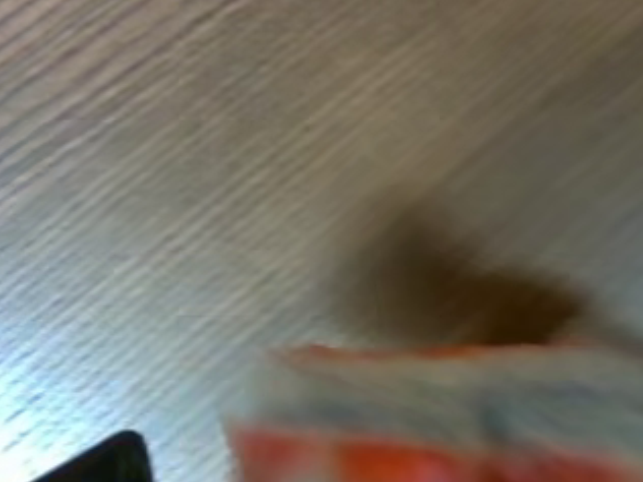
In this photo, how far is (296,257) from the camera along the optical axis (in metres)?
0.14

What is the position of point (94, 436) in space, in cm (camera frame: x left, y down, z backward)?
(4.6, 4.0, -14.7)

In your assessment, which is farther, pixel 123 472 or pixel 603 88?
pixel 603 88

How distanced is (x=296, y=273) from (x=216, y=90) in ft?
0.13

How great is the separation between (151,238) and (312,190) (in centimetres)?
3.4

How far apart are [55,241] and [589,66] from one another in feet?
0.38

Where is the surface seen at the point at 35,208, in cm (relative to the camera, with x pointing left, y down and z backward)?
(5.7, -0.7, -14.5)

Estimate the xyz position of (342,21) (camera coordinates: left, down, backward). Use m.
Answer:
(-0.005, -0.044, -0.133)

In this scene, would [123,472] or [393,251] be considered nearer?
[123,472]

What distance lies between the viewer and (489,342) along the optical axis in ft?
0.44

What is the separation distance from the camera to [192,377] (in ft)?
0.47

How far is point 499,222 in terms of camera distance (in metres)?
0.13

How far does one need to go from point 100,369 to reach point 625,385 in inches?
4.27

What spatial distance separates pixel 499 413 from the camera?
12.1 cm

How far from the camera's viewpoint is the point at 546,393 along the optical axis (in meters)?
0.12

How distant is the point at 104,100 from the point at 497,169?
0.264ft

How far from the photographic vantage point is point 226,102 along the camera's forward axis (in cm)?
13.7

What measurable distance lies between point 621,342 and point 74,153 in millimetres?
119

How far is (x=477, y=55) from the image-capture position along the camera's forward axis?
0.13 m

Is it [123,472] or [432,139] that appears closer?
[123,472]

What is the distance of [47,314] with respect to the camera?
0.479 ft
